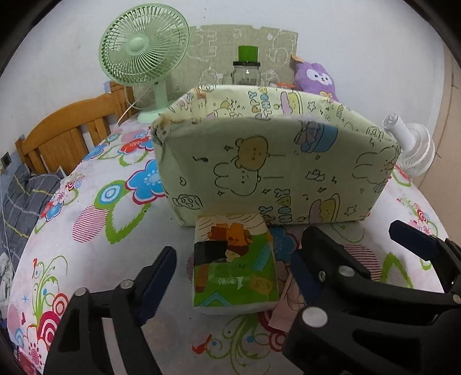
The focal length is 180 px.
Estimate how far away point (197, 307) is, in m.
0.091
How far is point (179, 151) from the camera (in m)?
0.095
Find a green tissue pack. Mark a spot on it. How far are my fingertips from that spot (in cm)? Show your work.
Where the fingertips would meet: at (232, 247), depth: about 13.1 cm
Green tissue pack: at (235, 268), depth: about 10.9 cm
Forward = object depth - fingertip depth = 10.9 - 13.1 = -2.2 cm
Right of the fingertips: about 0.2 cm
Down from the fingertips: about 0.8 cm
Total distance = sqrt(forward^2 + right^2 + down^2) = sqrt((-2.2)^2 + 0.2^2 + 0.8^2) = 2.3 cm
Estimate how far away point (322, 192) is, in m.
0.127
